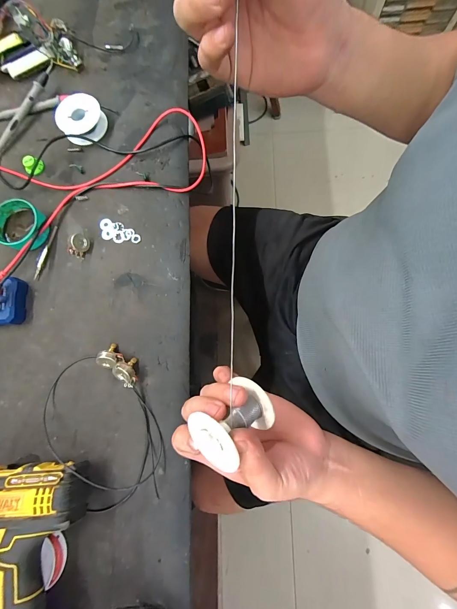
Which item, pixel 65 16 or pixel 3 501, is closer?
pixel 3 501

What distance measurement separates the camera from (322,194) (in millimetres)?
1268

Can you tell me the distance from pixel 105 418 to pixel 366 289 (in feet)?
1.090

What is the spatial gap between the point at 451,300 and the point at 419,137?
16.8 cm

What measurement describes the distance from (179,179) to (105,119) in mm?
147

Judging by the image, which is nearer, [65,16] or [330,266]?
[330,266]

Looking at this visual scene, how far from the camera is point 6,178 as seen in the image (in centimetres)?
39.0

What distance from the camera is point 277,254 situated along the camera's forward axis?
1.663 ft

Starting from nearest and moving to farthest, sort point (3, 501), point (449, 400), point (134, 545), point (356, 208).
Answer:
1. point (449, 400)
2. point (3, 501)
3. point (134, 545)
4. point (356, 208)

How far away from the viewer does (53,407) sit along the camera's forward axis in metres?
0.333

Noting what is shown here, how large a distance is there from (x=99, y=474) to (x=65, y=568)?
9.5cm

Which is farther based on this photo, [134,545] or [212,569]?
[212,569]

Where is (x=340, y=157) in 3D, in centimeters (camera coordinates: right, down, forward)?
(45.6, -60.0, 114.0)

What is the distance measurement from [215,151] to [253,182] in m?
0.458

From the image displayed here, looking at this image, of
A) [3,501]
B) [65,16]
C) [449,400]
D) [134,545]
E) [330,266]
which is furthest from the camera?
[65,16]

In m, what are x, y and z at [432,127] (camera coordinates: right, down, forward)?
(0.191, -0.165, 0.261)

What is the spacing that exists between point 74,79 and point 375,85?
16.17 inches

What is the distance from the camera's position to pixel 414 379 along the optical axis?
257 mm

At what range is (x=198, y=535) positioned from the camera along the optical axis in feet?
3.257

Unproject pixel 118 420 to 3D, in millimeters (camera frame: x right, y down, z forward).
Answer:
(-127, 134, 324)

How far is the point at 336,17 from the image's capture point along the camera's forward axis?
0.730 ft

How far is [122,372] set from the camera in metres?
0.314

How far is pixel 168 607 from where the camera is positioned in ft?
0.943
